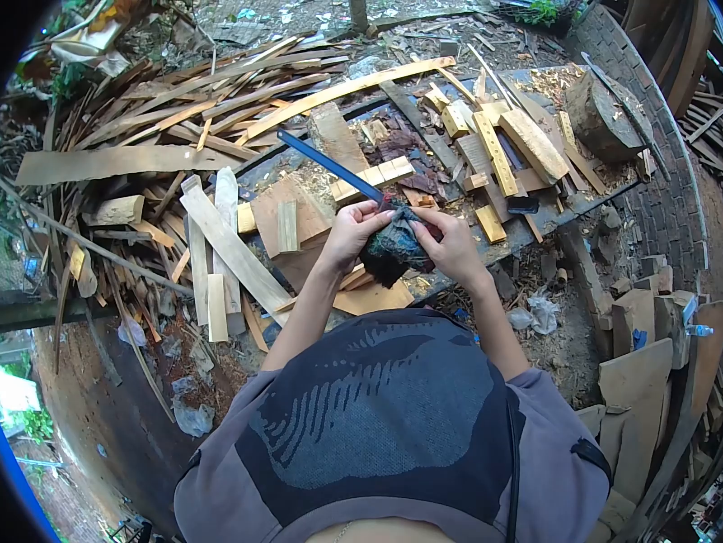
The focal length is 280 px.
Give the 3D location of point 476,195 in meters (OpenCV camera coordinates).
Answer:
(0.357, -0.240, 0.794)

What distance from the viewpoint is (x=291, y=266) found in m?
0.714

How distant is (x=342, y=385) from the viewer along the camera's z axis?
237mm

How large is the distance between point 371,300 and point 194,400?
4.863 feet

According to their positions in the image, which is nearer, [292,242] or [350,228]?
[350,228]

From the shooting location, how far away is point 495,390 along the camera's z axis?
218 mm

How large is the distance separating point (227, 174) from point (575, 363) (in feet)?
6.932

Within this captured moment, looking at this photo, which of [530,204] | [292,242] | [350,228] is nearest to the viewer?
[350,228]

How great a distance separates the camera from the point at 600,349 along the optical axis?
4.205ft

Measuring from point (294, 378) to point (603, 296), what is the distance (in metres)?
1.897

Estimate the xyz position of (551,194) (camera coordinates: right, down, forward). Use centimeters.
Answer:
(64.5, -27.3, 76.5)

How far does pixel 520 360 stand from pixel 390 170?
48.9 cm

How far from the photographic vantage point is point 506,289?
136.7cm

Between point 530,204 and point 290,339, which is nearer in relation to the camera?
point 290,339

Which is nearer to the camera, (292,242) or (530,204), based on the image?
(292,242)

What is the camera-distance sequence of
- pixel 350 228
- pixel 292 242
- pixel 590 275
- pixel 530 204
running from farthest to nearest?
pixel 590 275 > pixel 530 204 > pixel 292 242 > pixel 350 228

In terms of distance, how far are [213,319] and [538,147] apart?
43.83 inches

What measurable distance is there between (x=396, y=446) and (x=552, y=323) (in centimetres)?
154.6

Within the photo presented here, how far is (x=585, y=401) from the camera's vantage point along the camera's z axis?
133.1 centimetres

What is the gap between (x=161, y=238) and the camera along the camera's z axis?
128.1 cm

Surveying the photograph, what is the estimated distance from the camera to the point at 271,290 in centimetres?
77.4

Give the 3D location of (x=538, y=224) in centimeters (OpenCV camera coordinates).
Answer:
(58.9, -16.3, 78.3)

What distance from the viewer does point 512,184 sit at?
71.3 centimetres
